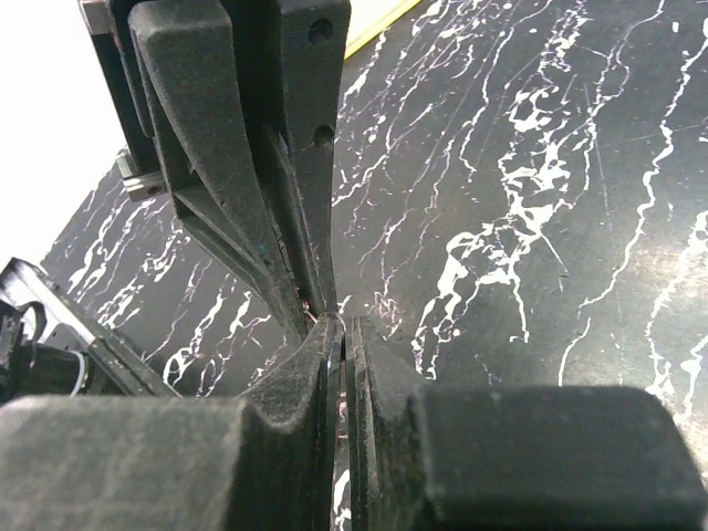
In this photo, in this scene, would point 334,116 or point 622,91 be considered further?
point 622,91

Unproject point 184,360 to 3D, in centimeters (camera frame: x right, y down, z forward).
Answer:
(-15.2, 8.1, 38.7)

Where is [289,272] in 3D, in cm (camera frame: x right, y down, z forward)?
(-2.4, 0.1, 15.7)

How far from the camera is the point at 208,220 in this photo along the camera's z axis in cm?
16.4

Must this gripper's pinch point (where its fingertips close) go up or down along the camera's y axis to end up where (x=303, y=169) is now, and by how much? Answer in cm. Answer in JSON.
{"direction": "up", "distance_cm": 5.0}

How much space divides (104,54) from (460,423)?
0.142 m

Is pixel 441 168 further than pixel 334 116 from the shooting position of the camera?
Yes

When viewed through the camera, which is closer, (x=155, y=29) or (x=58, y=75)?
(x=155, y=29)

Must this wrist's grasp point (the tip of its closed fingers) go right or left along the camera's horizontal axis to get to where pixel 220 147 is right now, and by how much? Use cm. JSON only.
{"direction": "left", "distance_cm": 3.0}

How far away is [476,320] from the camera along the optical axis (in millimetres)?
280

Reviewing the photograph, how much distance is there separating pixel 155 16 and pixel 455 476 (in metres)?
0.113

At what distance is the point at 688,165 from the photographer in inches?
10.26

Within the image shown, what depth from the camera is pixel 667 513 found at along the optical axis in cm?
2.9

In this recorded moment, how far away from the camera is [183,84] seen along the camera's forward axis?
10.8cm

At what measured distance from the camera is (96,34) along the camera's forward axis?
0.382 feet

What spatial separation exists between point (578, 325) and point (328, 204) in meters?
0.177

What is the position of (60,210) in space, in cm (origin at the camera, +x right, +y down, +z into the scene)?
(-44.8, -9.0, 65.5)

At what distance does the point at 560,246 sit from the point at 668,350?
0.273 feet

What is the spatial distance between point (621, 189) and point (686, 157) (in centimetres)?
4.0

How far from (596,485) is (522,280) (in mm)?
263

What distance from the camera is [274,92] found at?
0.131 meters

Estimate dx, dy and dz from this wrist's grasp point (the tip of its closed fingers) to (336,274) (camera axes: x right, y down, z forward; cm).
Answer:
(-0.6, -1.3, 19.9)

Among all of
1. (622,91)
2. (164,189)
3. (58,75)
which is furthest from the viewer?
(58,75)

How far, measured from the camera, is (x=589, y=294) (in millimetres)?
255

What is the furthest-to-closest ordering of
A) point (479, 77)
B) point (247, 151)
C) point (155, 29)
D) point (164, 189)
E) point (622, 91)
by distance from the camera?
point (479, 77), point (622, 91), point (164, 189), point (247, 151), point (155, 29)

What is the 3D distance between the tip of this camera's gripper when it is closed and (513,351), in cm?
15.5

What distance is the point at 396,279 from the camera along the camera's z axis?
1.053 feet
